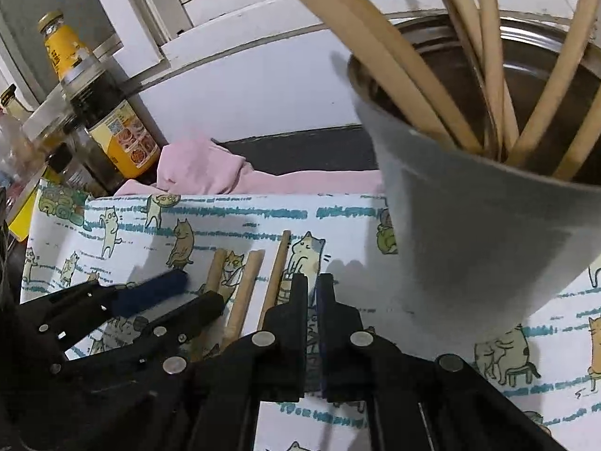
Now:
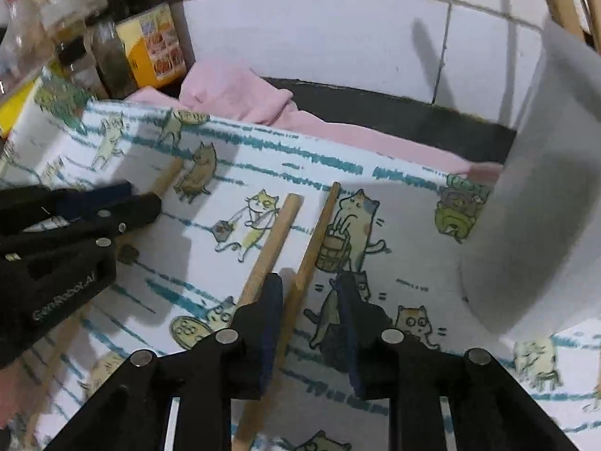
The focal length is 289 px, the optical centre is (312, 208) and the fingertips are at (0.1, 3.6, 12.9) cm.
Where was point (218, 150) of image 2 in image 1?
[192, 223]
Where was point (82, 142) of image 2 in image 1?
[89, 236]
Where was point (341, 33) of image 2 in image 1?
[274, 86]
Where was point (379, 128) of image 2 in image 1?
[323, 167]
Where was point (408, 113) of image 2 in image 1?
[352, 141]
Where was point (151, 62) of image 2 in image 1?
[127, 155]
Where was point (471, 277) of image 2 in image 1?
[415, 290]
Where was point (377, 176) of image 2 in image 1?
[320, 216]
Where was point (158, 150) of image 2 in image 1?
[147, 233]
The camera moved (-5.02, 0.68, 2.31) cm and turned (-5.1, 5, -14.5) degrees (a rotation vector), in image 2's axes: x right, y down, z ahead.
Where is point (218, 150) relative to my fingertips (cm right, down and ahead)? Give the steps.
In image 1: (192, 223)
Lens distortion: too large to triangulate
Depth by eye: about 18.5 cm
Right of the camera: about -6.4 cm
Down from the camera: about -3.9 cm
Offset = (right, down, depth) - fingertips = (-6.4, -3.9, 18.5) - (0.1, 3.6, 12.9) = (-6.5, -7.5, 5.6) cm
Would closing now pinch that exact spot? no
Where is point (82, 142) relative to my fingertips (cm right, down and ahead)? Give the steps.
In image 1: (89, 236)
Lens distortion: too large to triangulate
Depth by eye: about 19.4 cm
Right of the camera: about -20.8 cm
Down from the camera: about -6.0 cm
Offset = (right, down, depth) - fingertips = (-20.8, -6.0, 19.4) - (0.1, 3.6, 12.9) = (-20.9, -9.6, 6.5) cm
Would closing now pinch that exact spot? no
